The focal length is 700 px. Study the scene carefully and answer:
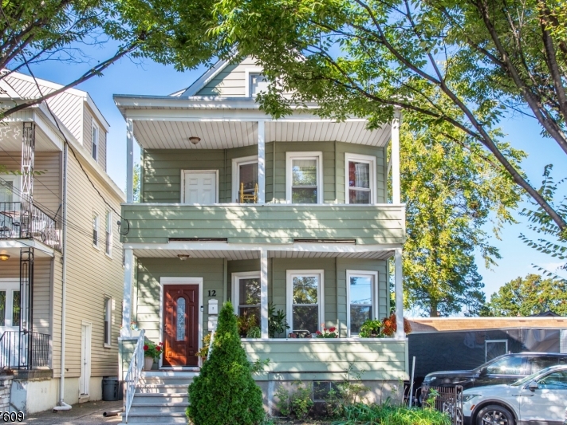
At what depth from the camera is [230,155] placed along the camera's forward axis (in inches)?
747

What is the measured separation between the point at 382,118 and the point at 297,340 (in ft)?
21.4

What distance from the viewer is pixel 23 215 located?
17.1 m

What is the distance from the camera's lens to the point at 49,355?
1823cm

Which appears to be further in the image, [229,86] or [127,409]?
[229,86]

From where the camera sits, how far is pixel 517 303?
51.3m

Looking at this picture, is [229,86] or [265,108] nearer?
[265,108]

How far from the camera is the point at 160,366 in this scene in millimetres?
17590

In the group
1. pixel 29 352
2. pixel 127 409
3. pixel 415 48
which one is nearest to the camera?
pixel 415 48

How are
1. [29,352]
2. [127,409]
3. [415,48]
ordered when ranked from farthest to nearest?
[29,352], [127,409], [415,48]

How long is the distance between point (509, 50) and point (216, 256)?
403 inches

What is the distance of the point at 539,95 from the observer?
32.5 feet

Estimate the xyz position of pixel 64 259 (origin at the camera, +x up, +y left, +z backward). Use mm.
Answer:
(-1302, 6070, -19319)

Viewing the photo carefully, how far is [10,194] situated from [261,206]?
784 centimetres

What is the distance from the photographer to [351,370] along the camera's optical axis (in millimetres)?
15769

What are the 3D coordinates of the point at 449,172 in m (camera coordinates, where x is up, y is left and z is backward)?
(1.67, -6.93, -29.02)

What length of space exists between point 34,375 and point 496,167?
11.8 metres

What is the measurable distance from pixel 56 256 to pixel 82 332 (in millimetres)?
3729

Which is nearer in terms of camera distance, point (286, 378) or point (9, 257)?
point (286, 378)

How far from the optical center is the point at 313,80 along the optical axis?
10996mm

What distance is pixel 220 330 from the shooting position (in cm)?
1246

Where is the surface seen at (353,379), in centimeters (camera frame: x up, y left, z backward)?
(-377, -159, -1573)

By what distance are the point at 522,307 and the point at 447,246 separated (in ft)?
78.9
